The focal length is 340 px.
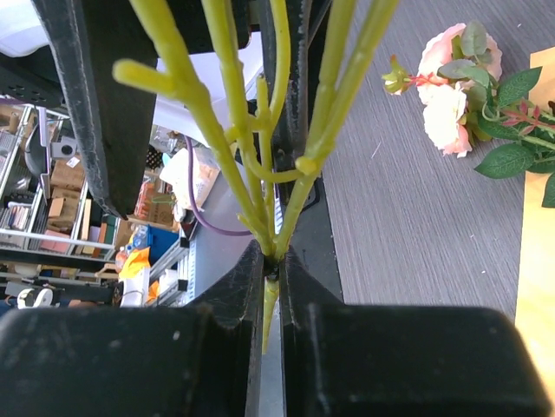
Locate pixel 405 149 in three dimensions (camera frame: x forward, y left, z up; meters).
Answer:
(0.403, -0.151, 0.069)

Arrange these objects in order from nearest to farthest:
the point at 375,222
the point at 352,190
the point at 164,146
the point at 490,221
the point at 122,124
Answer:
the point at 122,124, the point at 490,221, the point at 375,222, the point at 352,190, the point at 164,146

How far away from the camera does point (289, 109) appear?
0.278ft

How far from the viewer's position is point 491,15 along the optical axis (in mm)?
350

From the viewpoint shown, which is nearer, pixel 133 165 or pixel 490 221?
pixel 133 165

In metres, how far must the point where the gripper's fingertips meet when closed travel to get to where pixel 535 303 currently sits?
0.242

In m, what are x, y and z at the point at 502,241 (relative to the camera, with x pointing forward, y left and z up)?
(0.295, -0.197, -0.030)

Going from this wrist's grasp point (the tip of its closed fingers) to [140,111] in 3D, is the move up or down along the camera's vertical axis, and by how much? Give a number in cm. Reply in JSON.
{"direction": "up", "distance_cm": 4.8}

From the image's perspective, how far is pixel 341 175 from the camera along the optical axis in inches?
19.19

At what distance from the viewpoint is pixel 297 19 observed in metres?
0.078

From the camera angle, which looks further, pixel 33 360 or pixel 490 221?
pixel 490 221

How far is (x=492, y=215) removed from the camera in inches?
12.08

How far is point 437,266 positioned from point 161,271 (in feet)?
3.119

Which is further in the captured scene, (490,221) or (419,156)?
(419,156)

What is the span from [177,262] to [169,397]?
1023 millimetres

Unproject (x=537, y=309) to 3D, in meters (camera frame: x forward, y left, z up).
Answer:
(0.263, -0.202, -0.079)

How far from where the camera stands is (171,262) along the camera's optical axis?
1.034 meters

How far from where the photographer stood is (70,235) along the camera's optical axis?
12.039ft

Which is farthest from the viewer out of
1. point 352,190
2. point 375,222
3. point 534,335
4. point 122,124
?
point 352,190

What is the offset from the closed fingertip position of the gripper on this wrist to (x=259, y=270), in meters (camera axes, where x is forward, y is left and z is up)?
(-0.039, 0.003, -0.002)

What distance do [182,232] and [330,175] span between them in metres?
0.568

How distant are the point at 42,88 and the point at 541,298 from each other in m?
0.501

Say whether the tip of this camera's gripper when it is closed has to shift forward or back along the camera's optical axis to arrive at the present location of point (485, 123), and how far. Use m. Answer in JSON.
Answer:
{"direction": "forward", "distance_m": 0.145}

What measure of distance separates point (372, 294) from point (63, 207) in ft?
13.619

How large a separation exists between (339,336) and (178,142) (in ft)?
3.420

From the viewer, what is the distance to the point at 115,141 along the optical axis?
8.9 centimetres

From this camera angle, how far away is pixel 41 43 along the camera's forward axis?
30.0 cm
